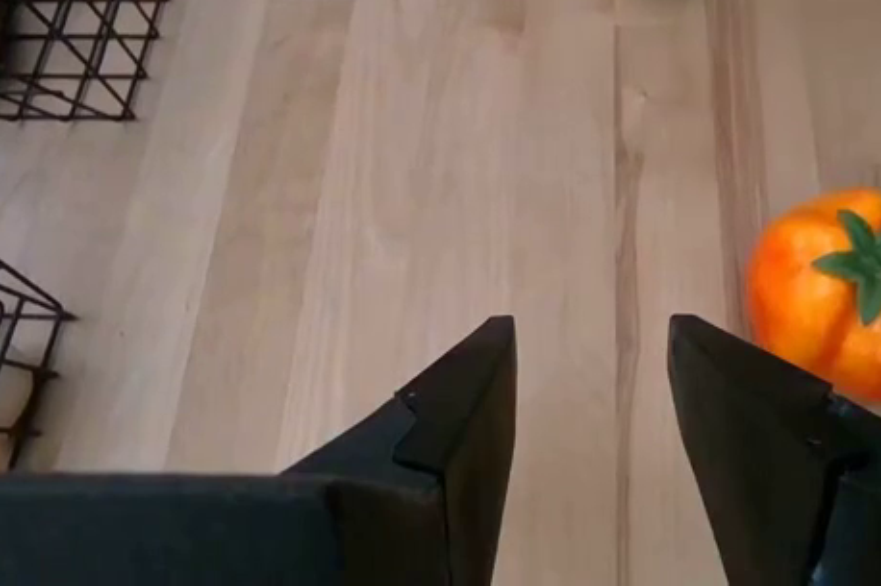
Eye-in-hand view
**Question:** Work out how far left or right the orange pepper is from the claw. Give it in centimetres. Leave out the unit. Use signs: + is right.
**Answer:** +10.0

**Question:** how far forward along the gripper's pointing direction is the orange pepper relative to the finger tips
Give it in centimetres. Leave out the unit.
**Answer:** 9.5

